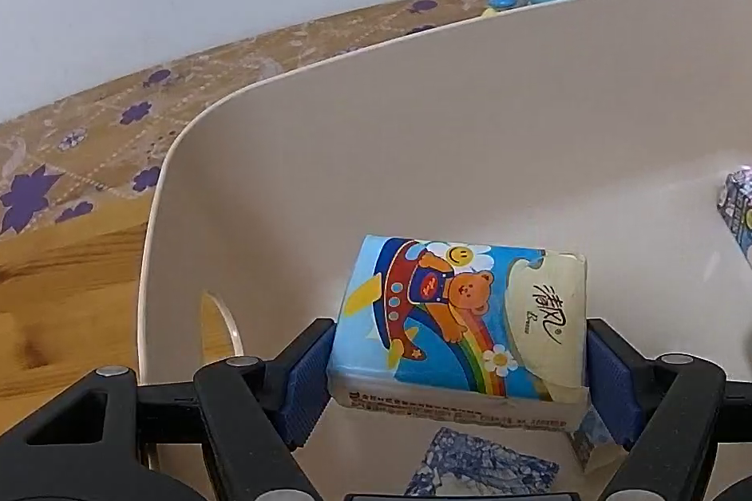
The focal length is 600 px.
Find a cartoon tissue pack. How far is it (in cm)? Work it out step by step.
Position in the image: (446, 330)
Edges: (338, 321), (584, 343)
Apparent span = √((584 - 338)² + (343 - 321)²) = 247 px
True span ≈ 6.0 cm
Distance from the camera = focal length · true span / apparent span = 600 · 6.0 / 247 = 14.6 cm
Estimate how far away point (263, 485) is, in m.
0.065
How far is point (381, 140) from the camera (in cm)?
24.5
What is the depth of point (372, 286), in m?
0.148
